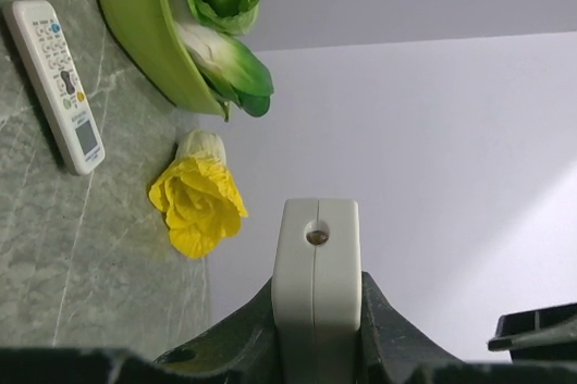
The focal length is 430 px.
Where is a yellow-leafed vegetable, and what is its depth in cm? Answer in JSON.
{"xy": [197, 196], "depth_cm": 60.0}
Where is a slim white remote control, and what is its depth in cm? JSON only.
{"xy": [33, 22], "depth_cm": 30.5}
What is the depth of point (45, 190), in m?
0.333
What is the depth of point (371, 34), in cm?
91.9
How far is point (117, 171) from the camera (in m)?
0.463
